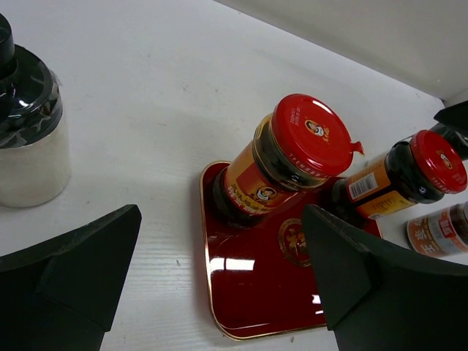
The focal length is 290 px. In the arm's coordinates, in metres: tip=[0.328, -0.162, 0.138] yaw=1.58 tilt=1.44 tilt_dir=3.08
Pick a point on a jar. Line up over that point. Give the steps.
Jar: at (301, 146)
Where the gripper would land: (159, 266)
Offset right in the image ≈ 0.049 m
Offset up in the image ≈ 0.049 m
Image right, in the arm's axes = (cos(yaw), sin(yaw)) = (cos(1.58), sin(1.58)) = (-0.009, 1.000)
Image up, in the arm's axes = (-sin(yaw), cos(yaw)) = (-1.000, -0.009)
Move = offset right × image right + offset up × image up = 0.049 × (-0.009, 1.000) + 0.049 × (-1.000, -0.009) = (-0.049, 0.049) m
Target = tip + move = (0.328, -0.162) + (-0.049, 0.049) = (0.279, -0.113) m
Distance to move = √((-0.049)² + 0.049²) = 0.069 m
Lined up already (within 0.02 m)? 0.069 ≥ 0.02, so no
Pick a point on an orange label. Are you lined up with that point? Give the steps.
Orange label: at (251, 191)
Where the gripper would land: (159, 266)
Offset right in the image ≈ 0.049 m
Offset up in the image ≈ 0.048 m
Image right, in the arm's axes = (cos(yaw), sin(yaw)) = (cos(1.58), sin(1.58)) = (-0.009, 1.000)
Image up, in the arm's axes = (-sin(yaw), cos(yaw)) = (-1.000, -0.009)
Move = offset right × image right + offset up × image up = 0.049 × (-0.009, 1.000) + 0.048 × (-1.000, -0.009) = (-0.048, 0.049) m
Target = tip + move = (0.328, -0.162) + (-0.048, 0.049) = (0.280, -0.113) m
Distance to move = √((-0.048)² + 0.049²) = 0.069 m
Lined up (within 0.02 m)? 0.069 ≥ 0.02, so no
